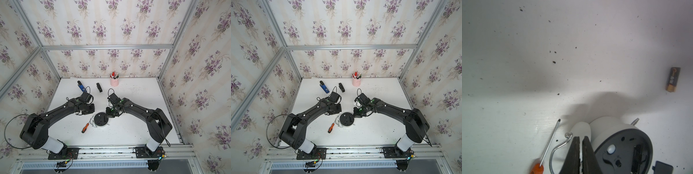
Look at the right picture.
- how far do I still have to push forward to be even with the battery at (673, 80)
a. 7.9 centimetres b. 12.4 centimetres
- b. 12.4 centimetres
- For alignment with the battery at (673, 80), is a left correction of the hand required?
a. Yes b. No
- b. No
